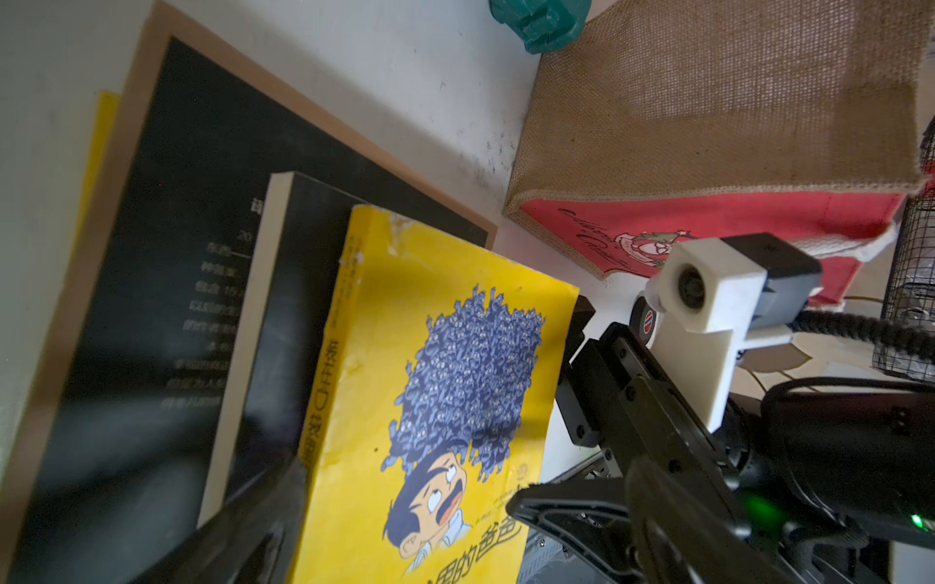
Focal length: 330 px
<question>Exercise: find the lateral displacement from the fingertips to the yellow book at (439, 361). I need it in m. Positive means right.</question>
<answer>-0.010</answer>
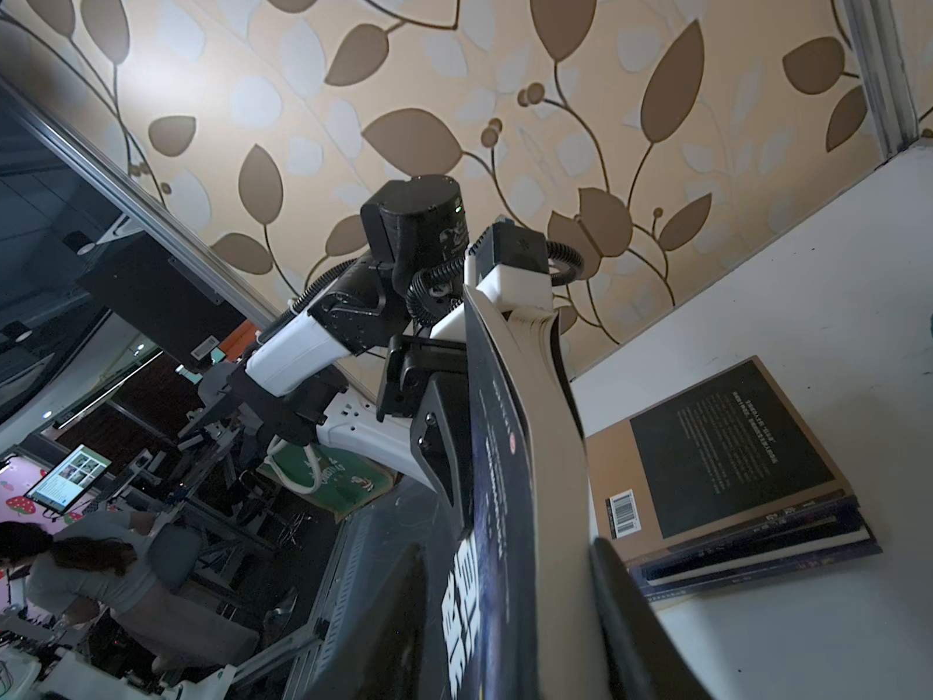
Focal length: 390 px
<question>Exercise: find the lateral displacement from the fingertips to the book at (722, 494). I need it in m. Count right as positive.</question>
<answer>0.194</answer>
